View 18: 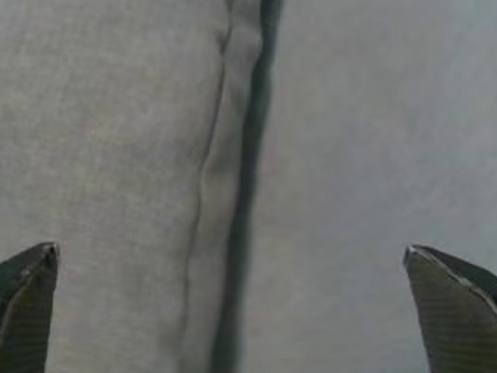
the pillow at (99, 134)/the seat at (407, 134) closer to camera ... pillow
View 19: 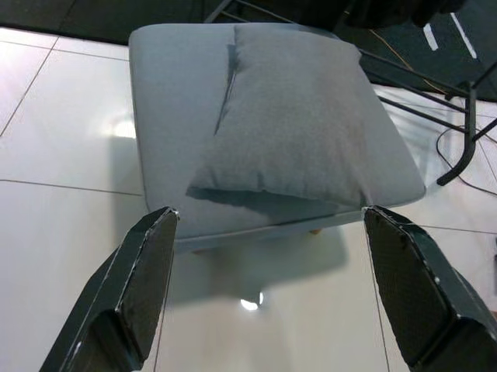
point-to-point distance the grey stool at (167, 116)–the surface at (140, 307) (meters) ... 0.521
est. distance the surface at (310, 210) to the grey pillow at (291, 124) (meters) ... 0.134
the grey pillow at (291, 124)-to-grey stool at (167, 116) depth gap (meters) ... 0.097
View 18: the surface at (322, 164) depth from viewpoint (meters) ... 0.304
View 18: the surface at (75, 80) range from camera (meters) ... 0.244
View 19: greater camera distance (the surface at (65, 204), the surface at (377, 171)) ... surface at (65, 204)
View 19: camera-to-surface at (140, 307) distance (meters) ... 0.077
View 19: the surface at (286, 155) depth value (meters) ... 0.438
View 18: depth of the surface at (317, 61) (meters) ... 0.328
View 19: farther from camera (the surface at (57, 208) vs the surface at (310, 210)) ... surface at (57, 208)
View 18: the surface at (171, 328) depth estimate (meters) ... 0.225
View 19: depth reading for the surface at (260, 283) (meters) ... 0.800
